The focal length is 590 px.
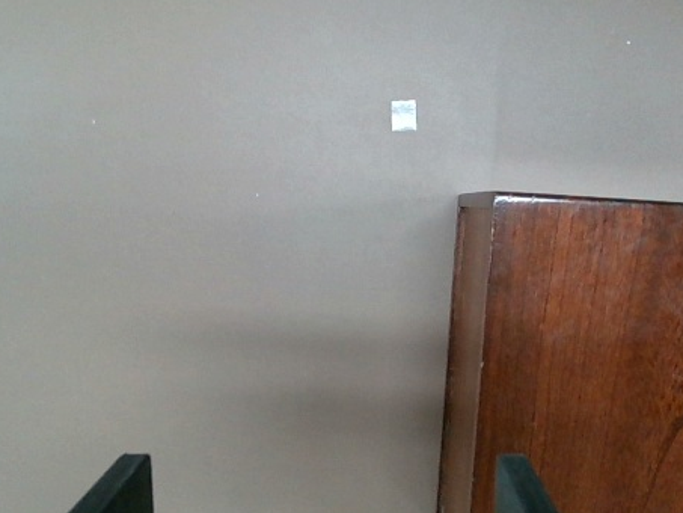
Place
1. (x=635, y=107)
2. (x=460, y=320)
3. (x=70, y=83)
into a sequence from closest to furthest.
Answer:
1. (x=460, y=320)
2. (x=635, y=107)
3. (x=70, y=83)

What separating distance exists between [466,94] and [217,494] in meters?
0.48

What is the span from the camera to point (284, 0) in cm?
57.1

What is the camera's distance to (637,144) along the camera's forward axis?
56.0 centimetres

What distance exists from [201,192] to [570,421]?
0.40 metres

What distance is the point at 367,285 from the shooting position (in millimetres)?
592

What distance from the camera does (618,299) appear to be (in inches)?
14.57

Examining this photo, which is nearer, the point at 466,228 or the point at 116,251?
the point at 466,228

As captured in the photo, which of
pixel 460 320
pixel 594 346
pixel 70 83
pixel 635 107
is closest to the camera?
pixel 594 346

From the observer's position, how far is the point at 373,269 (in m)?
0.59

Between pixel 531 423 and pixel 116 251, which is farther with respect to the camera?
pixel 116 251

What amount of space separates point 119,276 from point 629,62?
1.815ft

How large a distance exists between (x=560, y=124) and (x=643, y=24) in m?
0.12

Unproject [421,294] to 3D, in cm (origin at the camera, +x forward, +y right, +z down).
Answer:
(58.9, 8.1, 3.9)

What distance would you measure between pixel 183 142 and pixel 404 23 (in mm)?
250

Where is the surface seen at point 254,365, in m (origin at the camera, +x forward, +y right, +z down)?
(0.608, -0.090, 0.113)

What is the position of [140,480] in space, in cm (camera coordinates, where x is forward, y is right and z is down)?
(14.7, -5.0, 5.6)

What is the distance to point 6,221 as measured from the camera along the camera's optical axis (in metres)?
0.61

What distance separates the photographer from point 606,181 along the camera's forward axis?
1.857ft

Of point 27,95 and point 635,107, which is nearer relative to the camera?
point 635,107

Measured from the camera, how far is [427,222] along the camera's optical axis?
1.910 ft

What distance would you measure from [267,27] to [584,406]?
44.5cm

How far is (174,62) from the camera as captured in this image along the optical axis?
1.919 ft
